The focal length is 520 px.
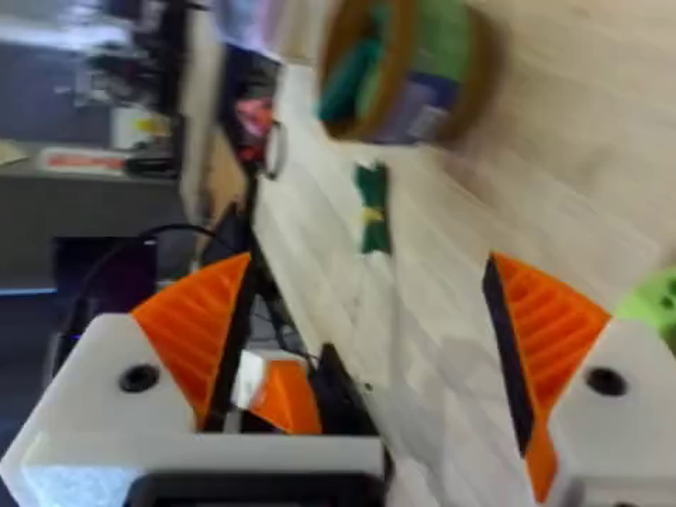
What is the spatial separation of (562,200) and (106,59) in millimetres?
3750

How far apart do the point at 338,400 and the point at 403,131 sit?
0.332m

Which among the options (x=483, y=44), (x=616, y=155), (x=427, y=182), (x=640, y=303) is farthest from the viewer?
(x=427, y=182)

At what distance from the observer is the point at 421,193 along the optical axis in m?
0.486

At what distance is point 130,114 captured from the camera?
11.865 ft

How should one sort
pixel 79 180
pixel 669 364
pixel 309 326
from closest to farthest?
pixel 669 364 < pixel 309 326 < pixel 79 180

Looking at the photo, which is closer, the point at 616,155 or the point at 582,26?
the point at 616,155

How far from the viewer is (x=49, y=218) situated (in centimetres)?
300.0

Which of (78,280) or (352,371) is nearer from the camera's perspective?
(352,371)

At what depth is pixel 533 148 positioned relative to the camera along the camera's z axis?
1.177 ft

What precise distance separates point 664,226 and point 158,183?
3.258 metres

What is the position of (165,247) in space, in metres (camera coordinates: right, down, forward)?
(-0.898, -0.034, 2.727)

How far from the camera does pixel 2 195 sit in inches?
112.31

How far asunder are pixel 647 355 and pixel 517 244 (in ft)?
0.676

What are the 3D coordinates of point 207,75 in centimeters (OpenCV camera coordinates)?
(-50.2, -69.0, 200.1)

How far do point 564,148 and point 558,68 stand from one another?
0.185 ft

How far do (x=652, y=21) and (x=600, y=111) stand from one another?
5.4 cm

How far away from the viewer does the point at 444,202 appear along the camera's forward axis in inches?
17.78

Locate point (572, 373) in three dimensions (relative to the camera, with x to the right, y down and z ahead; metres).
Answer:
(0.078, 0.040, 0.168)

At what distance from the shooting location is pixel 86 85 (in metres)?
3.441

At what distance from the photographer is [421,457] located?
1.564 ft

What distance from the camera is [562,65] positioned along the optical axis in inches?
13.26
